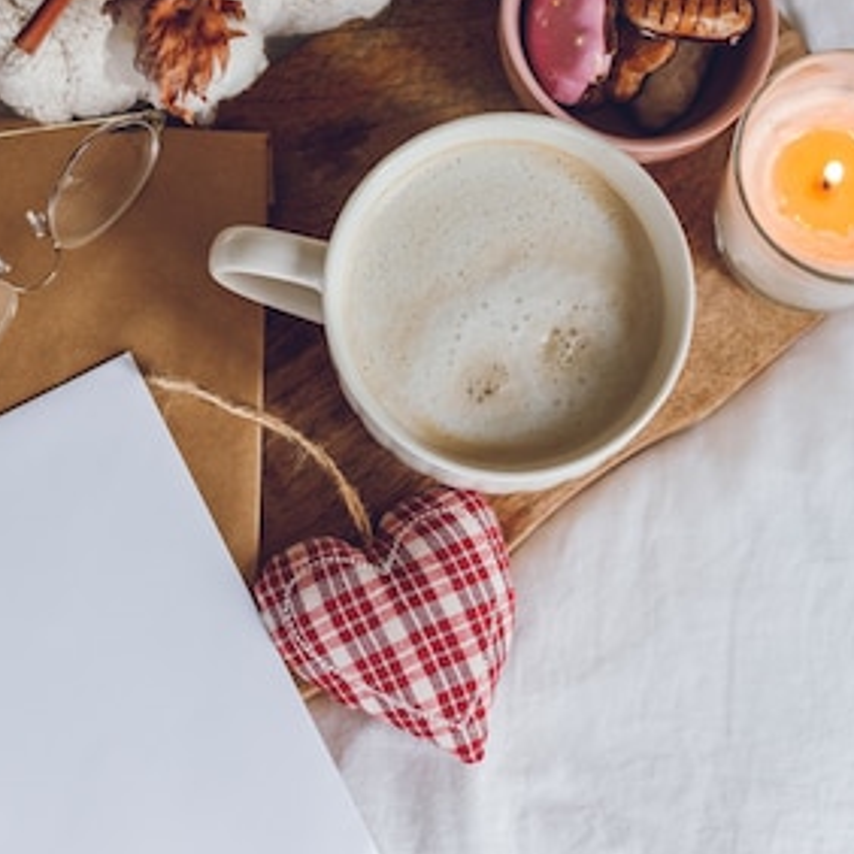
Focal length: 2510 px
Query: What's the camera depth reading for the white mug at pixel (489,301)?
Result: 74.0 centimetres
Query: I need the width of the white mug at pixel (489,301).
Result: 14.3 centimetres
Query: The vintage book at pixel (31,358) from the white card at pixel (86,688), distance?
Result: 10.3 centimetres
